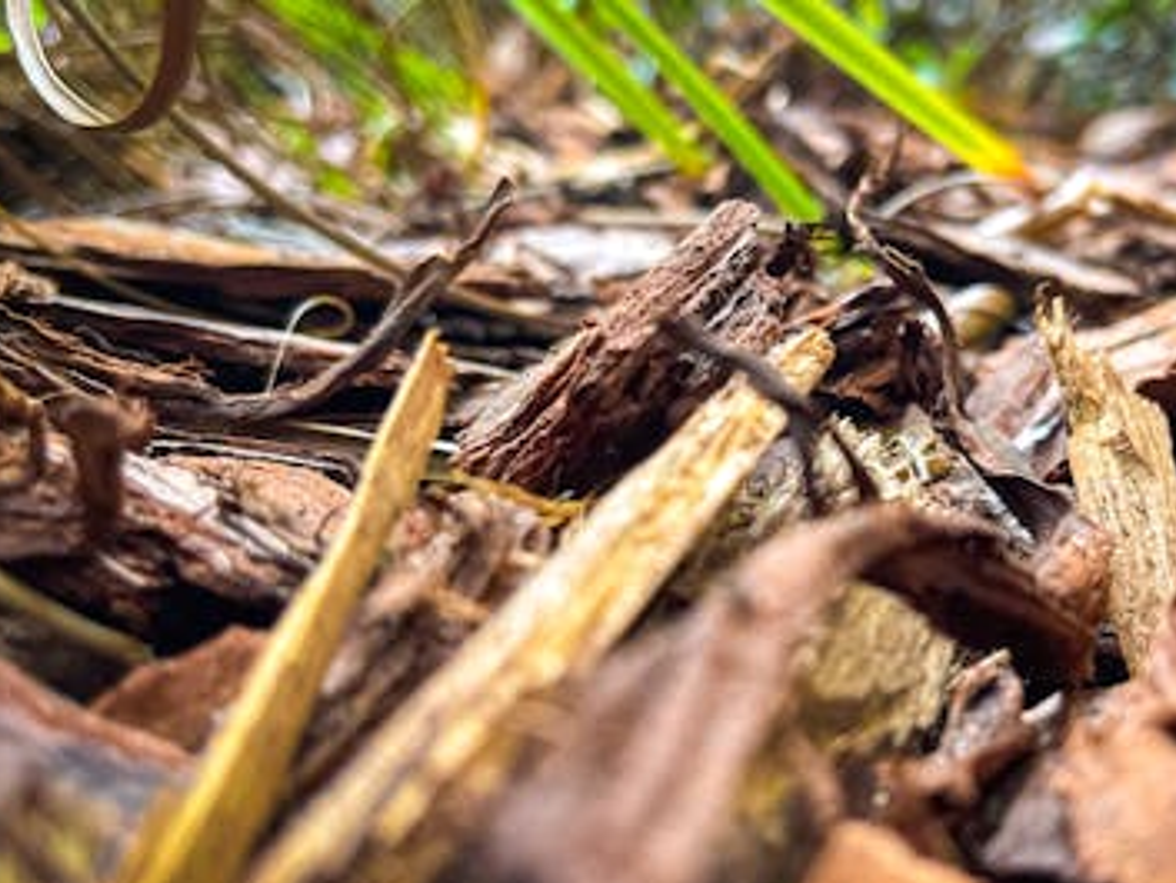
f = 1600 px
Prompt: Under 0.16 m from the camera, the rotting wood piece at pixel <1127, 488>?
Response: No

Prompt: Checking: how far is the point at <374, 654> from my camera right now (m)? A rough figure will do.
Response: About 0.16 m.

